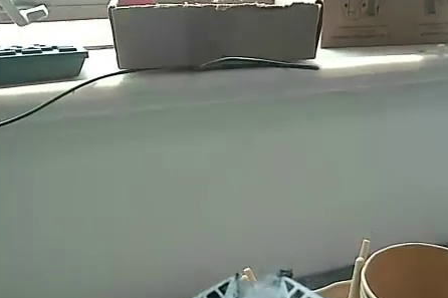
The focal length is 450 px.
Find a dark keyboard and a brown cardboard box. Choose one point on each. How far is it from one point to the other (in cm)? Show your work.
Dark keyboard: pixel (8, 60), depth ~ 36.9 cm
Brown cardboard box: pixel (213, 27), depth ~ 39.5 cm
Difference in the image plane ~ 16.8 cm
Depth difference = 39.5 - 36.9 = 2.6 cm
Distance = sqrt(difference in the image plane**2 + depth difference**2) = sqrt(16.8**2 + 2.6**2) = 17.0 cm
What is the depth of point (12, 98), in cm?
36.2
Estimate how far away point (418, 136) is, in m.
0.55
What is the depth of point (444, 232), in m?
0.64
